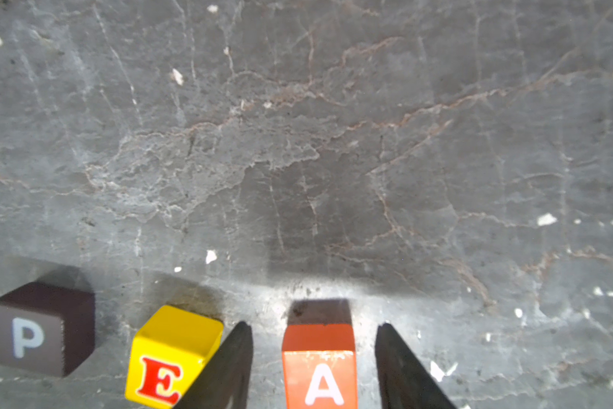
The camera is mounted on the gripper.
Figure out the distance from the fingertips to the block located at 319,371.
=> 13 millimeters
